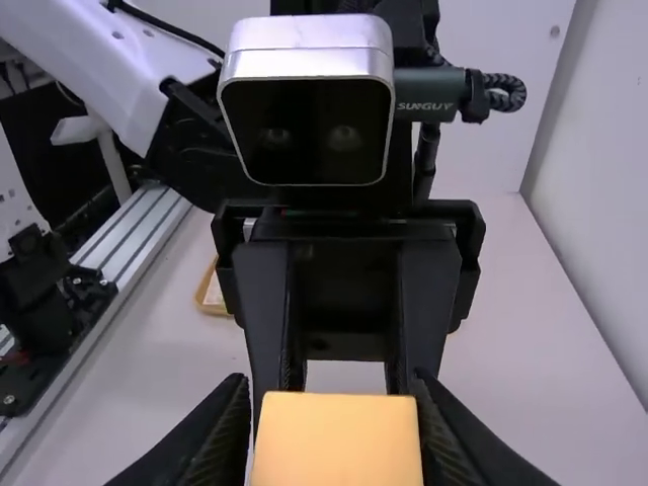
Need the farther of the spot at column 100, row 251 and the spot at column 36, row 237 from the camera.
The spot at column 100, row 251 is the farther one.

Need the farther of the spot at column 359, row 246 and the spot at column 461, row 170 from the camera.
The spot at column 461, row 170 is the farther one.

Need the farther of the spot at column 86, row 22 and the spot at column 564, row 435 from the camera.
The spot at column 564, row 435 is the farther one.

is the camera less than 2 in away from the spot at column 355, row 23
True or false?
False

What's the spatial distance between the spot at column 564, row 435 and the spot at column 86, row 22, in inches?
It's about 21.6 in.

